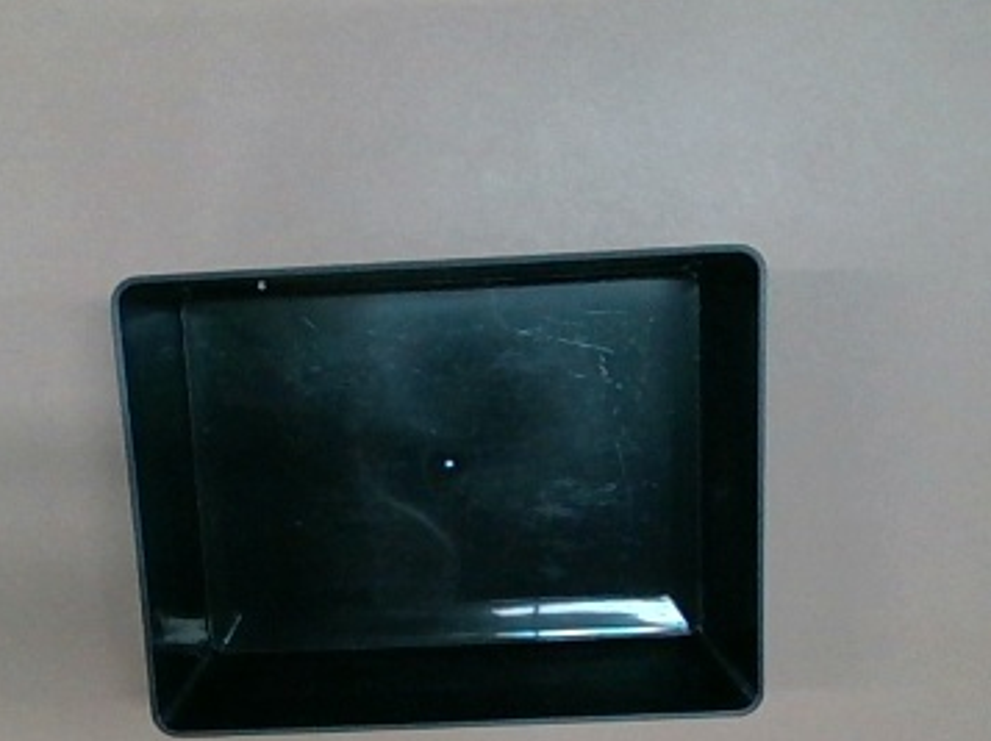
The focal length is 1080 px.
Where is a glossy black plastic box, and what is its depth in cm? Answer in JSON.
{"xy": [445, 492], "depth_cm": 63.5}
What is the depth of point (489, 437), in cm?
62.8
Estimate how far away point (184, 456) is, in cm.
62.5
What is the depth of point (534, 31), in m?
0.599
